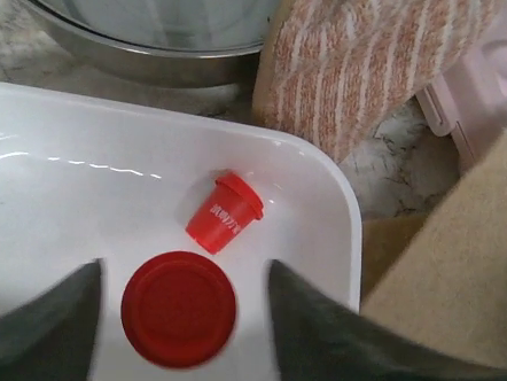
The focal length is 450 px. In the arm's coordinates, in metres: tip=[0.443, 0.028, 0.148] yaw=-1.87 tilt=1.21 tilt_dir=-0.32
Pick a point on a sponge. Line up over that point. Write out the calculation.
Sponge: at (470, 289)
Going straight down, the gripper lands at: (172, 319)
Gap right in the picture: about 0.167 m
Gap up in the picture: about 0.013 m
Picture right, in the arm's axes = (cos(yaw), sin(yaw)) = (cos(-1.87), sin(-1.87)) = (-0.295, -0.956)
Picture up, in the arm's axes = (-sin(yaw), cos(yaw)) = (0.956, -0.295)
Move = gap right * picture right + gap up * picture up = 0.167 * (-0.295, -0.956) + 0.013 * (0.956, -0.295) = (-0.037, -0.163) m
Target = tip + move = (0.443, 0.028) + (-0.037, -0.163) = (0.406, -0.135) m
Length of the move = sqrt((-0.037)^2 + (-0.163)^2) = 0.167 m
Lined up before moving (within 0.02 m)? 0.167 >= 0.02, so no
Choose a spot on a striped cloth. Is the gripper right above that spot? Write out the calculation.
Striped cloth: at (374, 17)
Going straight down, the gripper lands at: (172, 319)
Gap right in the picture: about 0.094 m
Gap up in the picture: about 0.127 m
Picture right, in the arm's axes = (cos(yaw), sin(yaw)) = (cos(-1.87), sin(-1.87)) = (-0.295, -0.956)
Picture up, in the arm's axes = (-sin(yaw), cos(yaw)) = (0.956, -0.295)
Move = gap right * picture right + gap up * picture up = 0.094 * (-0.295, -0.956) + 0.127 * (0.956, -0.295) = (0.094, -0.127) m
Target = tip + move = (0.443, 0.028) + (0.094, -0.127) = (0.537, -0.099) m
Length of the move = sqrt(0.094^2 + (-0.127)^2) = 0.158 m
Lined up (within 0.02 m)? 0.158 >= 0.02, so no
